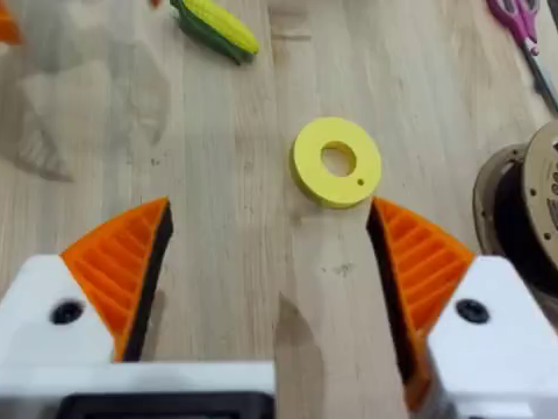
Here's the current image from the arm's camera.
Tell me the distance from the viewpoint to the point at (x=283, y=210). Give it in m. Return JSON.
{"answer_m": 0.386}

Estimate how far from the lens the point at (x=127, y=125) is. Give it in m. Return JSON.
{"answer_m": 0.367}

Give the depth of the vegetable at (x=215, y=28) relative to the camera. Give it in m. Return JSON.
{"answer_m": 0.394}

Between the point at (x=442, y=268) and the point at (x=194, y=315), how much farther out is the latter (m)? Return JSON.
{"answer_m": 0.164}

Is the gap between the camera and the point at (x=321, y=48) smaller than 0.21 m? Return JSON.
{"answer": false}

From this vantage point, how far off is the point at (x=481, y=122) (m)? Return JSON.
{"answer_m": 0.495}

